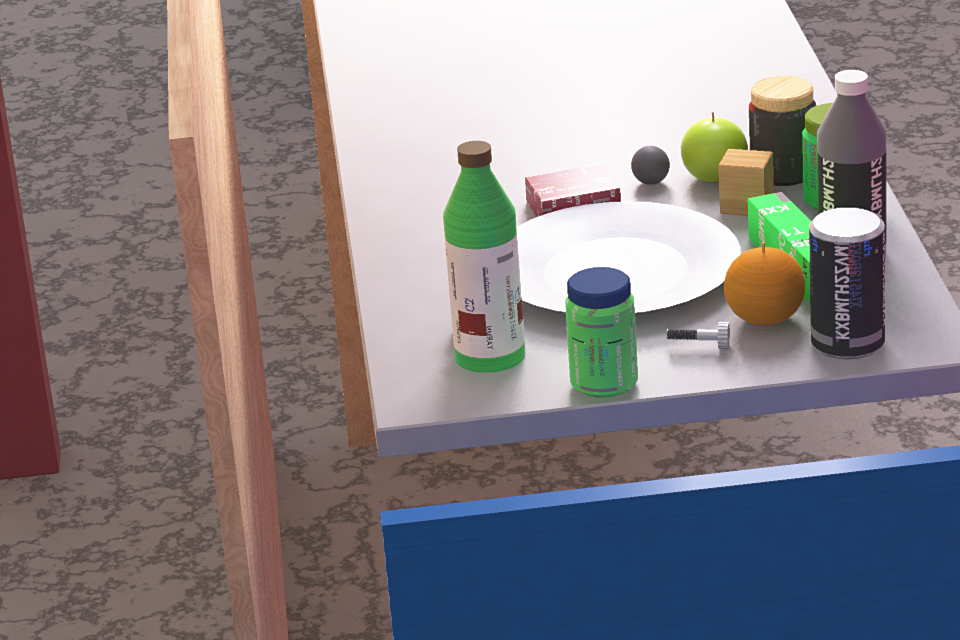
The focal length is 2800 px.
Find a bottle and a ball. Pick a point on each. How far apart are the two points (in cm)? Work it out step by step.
Bottle: pixel (852, 151), depth ≈ 259.2 cm
Ball: pixel (650, 165), depth ≈ 282.4 cm
Gap across the image ≈ 17.3 cm
Depth gap = 282.4 - 259.2 = 23.2 cm
Distance = √(gap across the image² + depth gap²) = √(17.3² + 23.2²) = 28.9 cm
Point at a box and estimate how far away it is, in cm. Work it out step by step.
Pixel: (570, 189)
Opposite edges: (526, 197), (614, 181)
Size in pixels = √((614 - 526)² + (197 - 181)²) = 89 px
Actual size ≈ 8.9 cm
Depth = focal length · actual size / size in pixels = 2800 · 8.9 / 89 = 280.0 cm
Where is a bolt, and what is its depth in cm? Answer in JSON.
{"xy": [704, 335], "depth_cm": 252.5}
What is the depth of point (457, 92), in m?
3.097
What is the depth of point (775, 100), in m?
2.779
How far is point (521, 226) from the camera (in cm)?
274.1
